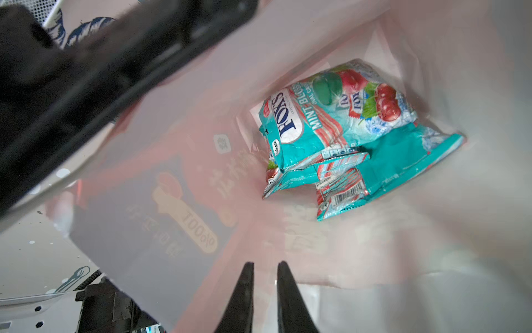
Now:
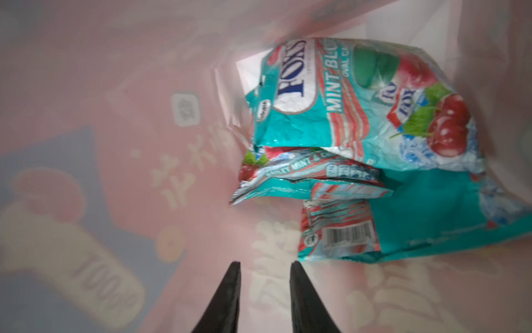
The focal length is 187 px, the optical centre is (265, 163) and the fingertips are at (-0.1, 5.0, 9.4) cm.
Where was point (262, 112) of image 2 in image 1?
[276, 148]
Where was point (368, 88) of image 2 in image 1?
[331, 104]
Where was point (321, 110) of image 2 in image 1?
[309, 131]
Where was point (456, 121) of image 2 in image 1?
[388, 98]
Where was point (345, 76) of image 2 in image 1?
[315, 104]
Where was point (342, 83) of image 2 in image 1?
[314, 109]
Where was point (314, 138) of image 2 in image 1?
[313, 148]
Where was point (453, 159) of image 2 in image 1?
[397, 120]
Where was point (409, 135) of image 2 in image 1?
[368, 117]
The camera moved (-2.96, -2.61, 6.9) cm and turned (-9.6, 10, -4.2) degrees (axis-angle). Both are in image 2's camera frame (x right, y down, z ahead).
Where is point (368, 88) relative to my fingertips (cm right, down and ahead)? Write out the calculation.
In image 1: (331, 104)
Lens distortion: small
With the camera's turn undone = (331, 104) rotated by (9.6, -10, 4.2) degrees = (304, 75)
Parallax in x = 304 - 368 = -64 px
Pixels from centre = 304 - 265 = 39 px
Depth = (focal length * move right - pixels from centre * move ahead) / parallax = (187 * (-2.96) - 39 * 6.9) / (-64) = (-553.52 - 269.1) / (-64) = -822.62 / (-64) = 12.9 cm
Right of the camera ≈ 7.2 cm
Down from the camera ≈ -4.9 cm
From the fingertips = (right, down, depth) - fingertips = (7.2, -4.9, 12.9) - (-0.1, 5.0, 9.4) = (7.3, -9.9, 3.5) cm
Would the fingertips close on that exact spot? no
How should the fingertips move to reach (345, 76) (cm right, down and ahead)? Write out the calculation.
In image 1: (315, 104)
Lens distortion: small
With the camera's turn undone = (315, 104) rotated by (9.6, -10, 4.2) degrees = (289, 73)
Parallax in x = 289 - 345 = -56 px
Pixels from centre = 289 - 265 = 24 px
Depth = (focal length * move right - pixels from centre * move ahead) / parallax = (187 * (-2.96) - 24 * 6.9) / (-56) = (-553.52 - 165.6) / (-56) = -719.12 / (-56) = 12.8 cm
Right of the camera ≈ 5.6 cm
Down from the camera ≈ -5.6 cm
From the fingertips = (right, down, depth) - fingertips = (5.6, -5.6, 12.8) - (-0.1, 5.0, 9.4) = (5.7, -10.6, 3.4) cm
Would the fingertips close on that exact spot? no
